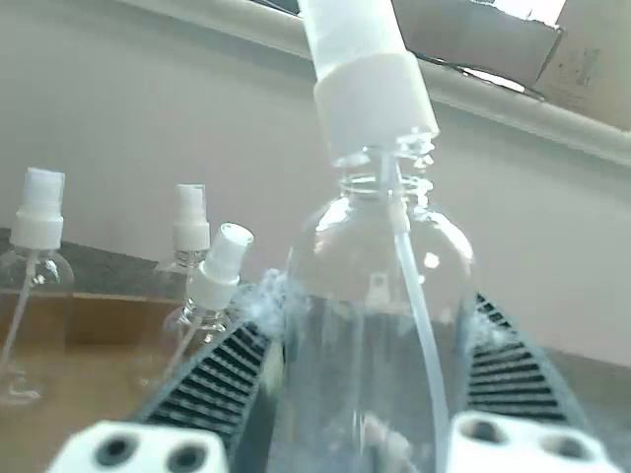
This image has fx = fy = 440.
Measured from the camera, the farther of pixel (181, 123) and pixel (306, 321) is pixel (181, 123).
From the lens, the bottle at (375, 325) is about 4 inches away.
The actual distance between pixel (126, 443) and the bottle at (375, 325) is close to 2 inches.
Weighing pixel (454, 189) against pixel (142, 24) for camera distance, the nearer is pixel (142, 24).
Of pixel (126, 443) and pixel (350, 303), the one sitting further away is pixel (350, 303).
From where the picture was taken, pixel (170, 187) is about 17 inches away.
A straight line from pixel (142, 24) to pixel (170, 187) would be 6 inches long.
